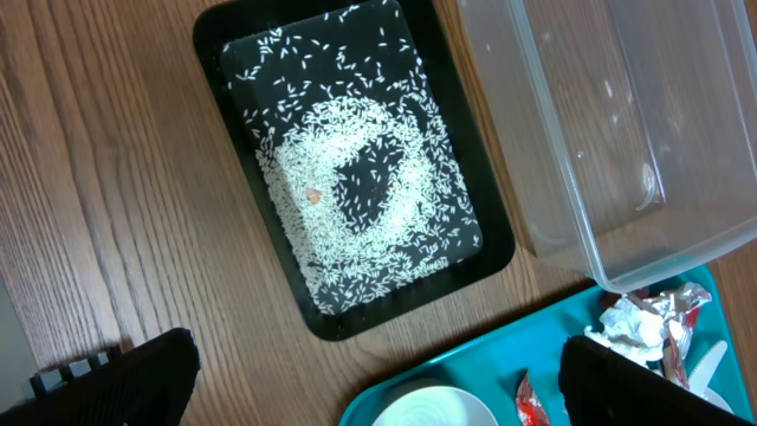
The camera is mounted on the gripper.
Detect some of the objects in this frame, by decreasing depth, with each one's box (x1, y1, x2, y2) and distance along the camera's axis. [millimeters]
- clear plastic container: [459, 0, 757, 292]; 392 mm
- silver foil wrapper: [645, 282, 712, 361]; 376 mm
- red wrapper: [645, 283, 712, 389]; 376 mm
- teal tray: [339, 266, 753, 426]; 366 mm
- black tray: [193, 0, 515, 341]; 295 mm

